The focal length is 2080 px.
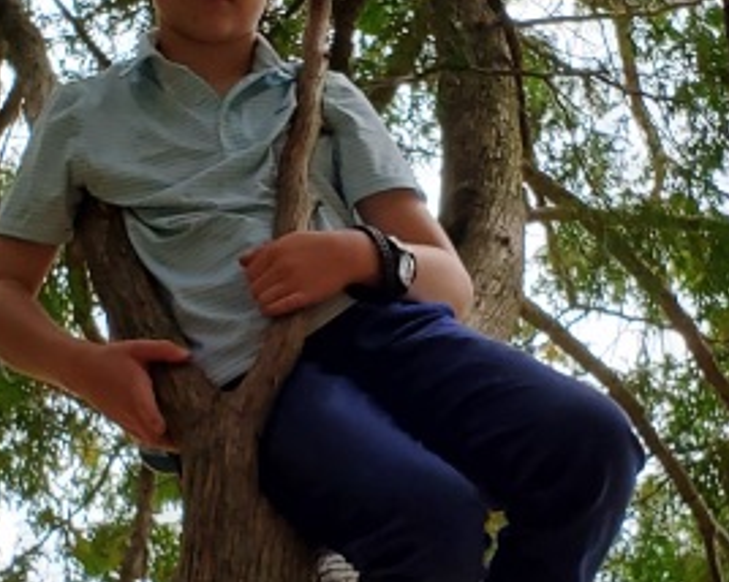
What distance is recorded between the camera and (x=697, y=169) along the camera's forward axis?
11.4ft

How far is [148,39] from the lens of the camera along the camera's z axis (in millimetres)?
2197

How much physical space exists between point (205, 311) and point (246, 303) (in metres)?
0.04

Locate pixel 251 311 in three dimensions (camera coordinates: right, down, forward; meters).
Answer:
(-0.10, 0.02, 1.90)

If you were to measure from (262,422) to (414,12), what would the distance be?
1849mm

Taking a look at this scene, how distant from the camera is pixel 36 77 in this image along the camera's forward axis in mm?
3231

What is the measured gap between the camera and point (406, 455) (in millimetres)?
1761

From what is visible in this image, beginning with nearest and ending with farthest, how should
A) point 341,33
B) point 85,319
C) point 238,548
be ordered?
1. point 238,548
2. point 341,33
3. point 85,319

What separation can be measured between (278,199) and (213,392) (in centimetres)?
22

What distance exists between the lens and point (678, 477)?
3572mm

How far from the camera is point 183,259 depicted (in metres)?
1.97

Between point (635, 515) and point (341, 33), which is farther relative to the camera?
point (635, 515)

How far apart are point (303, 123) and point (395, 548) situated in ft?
1.31

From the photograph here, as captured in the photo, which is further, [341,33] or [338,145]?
[341,33]

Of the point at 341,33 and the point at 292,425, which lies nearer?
the point at 292,425

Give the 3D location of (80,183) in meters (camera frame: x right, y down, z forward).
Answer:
(-0.28, -0.11, 2.05)

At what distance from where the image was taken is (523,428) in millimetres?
1787

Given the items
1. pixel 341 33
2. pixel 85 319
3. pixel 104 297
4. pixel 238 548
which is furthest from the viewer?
pixel 85 319

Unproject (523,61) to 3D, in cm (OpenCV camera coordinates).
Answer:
(27, -39, 355)

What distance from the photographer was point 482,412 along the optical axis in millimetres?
1820

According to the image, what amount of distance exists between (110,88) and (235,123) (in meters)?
0.14

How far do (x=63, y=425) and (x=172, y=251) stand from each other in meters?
2.22

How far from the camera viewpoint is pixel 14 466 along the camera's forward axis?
416 centimetres
